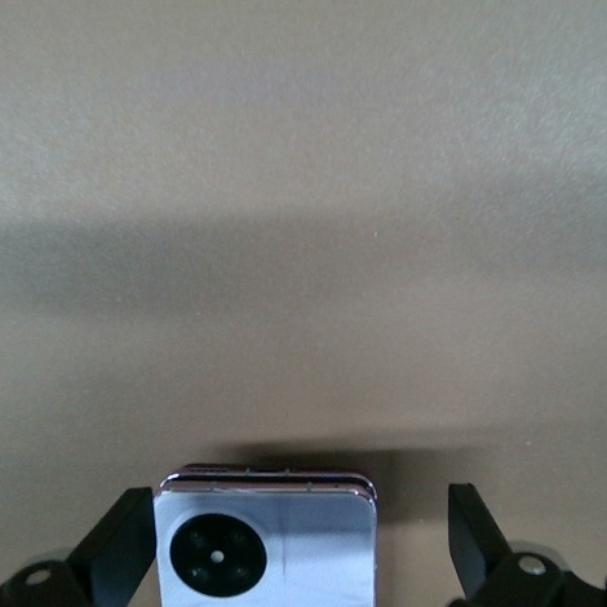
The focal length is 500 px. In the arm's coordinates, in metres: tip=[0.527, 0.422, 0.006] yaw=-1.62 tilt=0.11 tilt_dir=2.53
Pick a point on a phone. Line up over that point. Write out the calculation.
Phone: pixel (258, 543)
Going straight down, the gripper lands at: (302, 493)
Error right in the image ≈ -0.013 m
Error up in the image ≈ -0.010 m
Image right, in the arm's axes = (cos(yaw), sin(yaw)) = (cos(-1.62), sin(-1.62)) = (-0.049, -0.999)
Image up, in the arm's axes = (-sin(yaw), cos(yaw)) = (0.999, -0.049)
Move = error right × image right + error up × image up = -0.013 × (-0.049, -0.999) + (-0.010) × (0.999, -0.049) = (-0.009, 0.013) m
Goal = tip + move = (0.527, 0.422) + (-0.009, 0.013) = (0.518, 0.435) m
Distance to move = √((-0.009)² + 0.013²) = 0.016 m
Lined up to begin with (within 0.02 m)? 0.016 < 0.02, so yes
